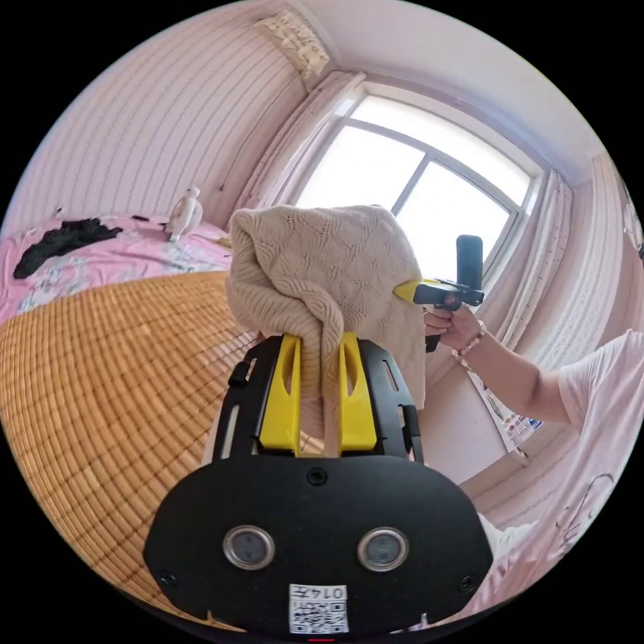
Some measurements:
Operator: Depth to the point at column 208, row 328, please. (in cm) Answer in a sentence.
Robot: The range from the camera to the point at column 208, row 328 is 54.9 cm.
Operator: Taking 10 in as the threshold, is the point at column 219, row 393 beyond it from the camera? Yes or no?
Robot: yes
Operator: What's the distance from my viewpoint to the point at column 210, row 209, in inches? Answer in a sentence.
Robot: From the lens, the point at column 210, row 209 is about 64.1 in away.
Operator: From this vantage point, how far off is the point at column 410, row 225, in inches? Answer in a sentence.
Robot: In camera coordinates, the point at column 410, row 225 has a depth of 65.1 in.
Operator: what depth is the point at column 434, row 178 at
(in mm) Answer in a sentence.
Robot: From the lens, the point at column 434, row 178 is about 1397 mm away.
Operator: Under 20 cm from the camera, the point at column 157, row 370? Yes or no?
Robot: no
